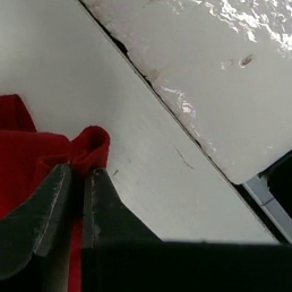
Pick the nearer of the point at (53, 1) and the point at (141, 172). The point at (53, 1)
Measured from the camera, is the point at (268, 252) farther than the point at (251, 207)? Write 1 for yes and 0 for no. 0
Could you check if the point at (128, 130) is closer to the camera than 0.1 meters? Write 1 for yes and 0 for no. 0
